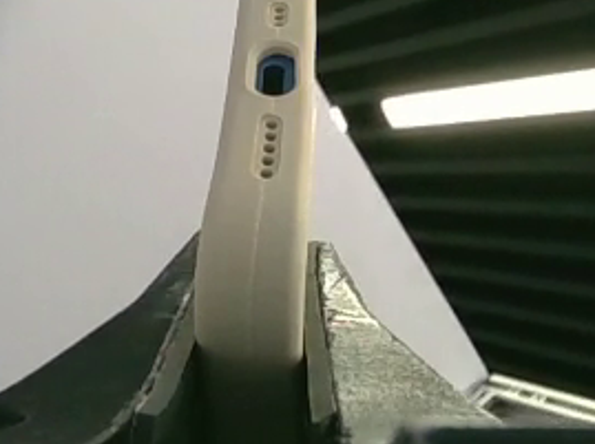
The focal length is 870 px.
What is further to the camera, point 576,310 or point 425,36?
point 576,310

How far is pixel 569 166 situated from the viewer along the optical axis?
8.134 ft

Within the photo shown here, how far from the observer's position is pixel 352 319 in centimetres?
10.5

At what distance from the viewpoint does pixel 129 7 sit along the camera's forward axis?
895 millimetres

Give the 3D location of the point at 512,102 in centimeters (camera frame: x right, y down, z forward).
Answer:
(62.1, -34.7, 250.3)

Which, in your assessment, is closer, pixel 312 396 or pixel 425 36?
pixel 312 396

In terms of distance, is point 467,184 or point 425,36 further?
point 467,184

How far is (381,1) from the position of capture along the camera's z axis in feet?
8.940

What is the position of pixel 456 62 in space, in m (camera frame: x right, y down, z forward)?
(0.492, -0.494, 2.664)

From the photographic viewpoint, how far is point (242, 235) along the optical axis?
102 mm

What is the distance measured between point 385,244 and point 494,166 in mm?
1834

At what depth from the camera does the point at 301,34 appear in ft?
0.409

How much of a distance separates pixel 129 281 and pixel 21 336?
0.118 m

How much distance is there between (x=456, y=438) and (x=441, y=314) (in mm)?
1037

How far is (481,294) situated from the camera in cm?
344.2

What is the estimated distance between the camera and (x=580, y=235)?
9.074ft

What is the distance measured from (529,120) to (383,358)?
101.07 inches
